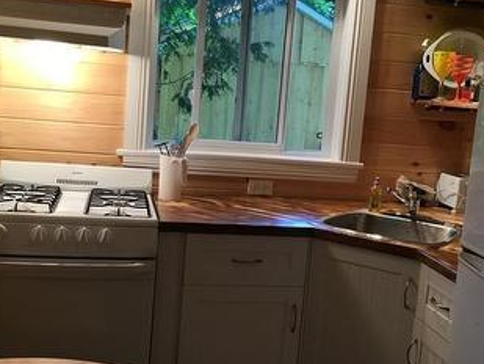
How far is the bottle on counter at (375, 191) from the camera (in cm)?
288.7
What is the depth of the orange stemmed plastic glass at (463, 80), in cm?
286.1
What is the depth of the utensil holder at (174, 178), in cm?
270.1
